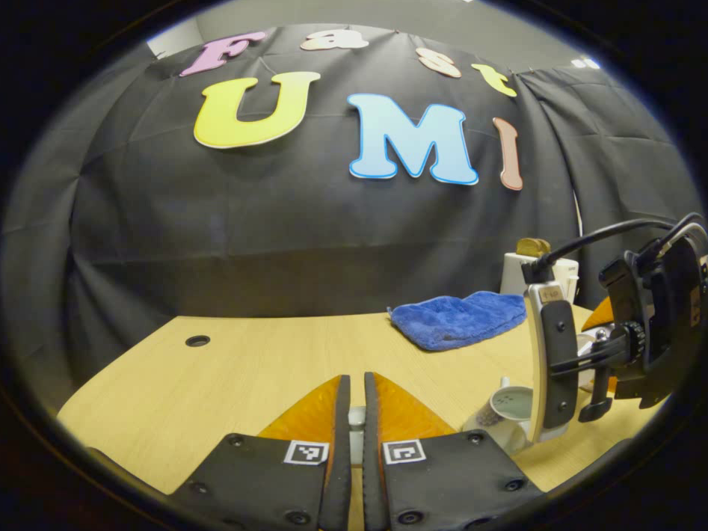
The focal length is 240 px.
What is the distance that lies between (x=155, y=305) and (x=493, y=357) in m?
0.831

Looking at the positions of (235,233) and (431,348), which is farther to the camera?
(235,233)

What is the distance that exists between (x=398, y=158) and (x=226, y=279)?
21.92 inches

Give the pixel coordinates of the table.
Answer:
(235, 385)

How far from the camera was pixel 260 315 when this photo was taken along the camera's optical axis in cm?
57.0

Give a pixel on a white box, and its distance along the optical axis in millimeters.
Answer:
(513,270), 568 millimeters

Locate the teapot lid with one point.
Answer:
[356,434]

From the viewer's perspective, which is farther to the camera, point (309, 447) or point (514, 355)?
point (514, 355)

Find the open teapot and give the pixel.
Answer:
[512, 407]

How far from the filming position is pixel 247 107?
44.4 cm

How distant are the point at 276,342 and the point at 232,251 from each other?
0.856 feet

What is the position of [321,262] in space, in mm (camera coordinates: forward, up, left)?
(561, 9, 76)

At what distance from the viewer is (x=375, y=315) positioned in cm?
60.6

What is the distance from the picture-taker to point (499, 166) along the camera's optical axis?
24.32 inches

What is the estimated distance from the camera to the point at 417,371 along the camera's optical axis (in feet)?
1.102

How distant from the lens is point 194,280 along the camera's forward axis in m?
0.512

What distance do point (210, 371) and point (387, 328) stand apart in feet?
1.253

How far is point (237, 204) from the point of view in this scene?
497 millimetres

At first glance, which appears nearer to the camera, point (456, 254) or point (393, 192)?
point (393, 192)

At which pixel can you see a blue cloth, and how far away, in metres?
(458, 318), 0.486 metres

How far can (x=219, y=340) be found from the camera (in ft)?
1.395

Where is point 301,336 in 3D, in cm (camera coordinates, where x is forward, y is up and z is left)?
(47.3, -17.0, 11.0)
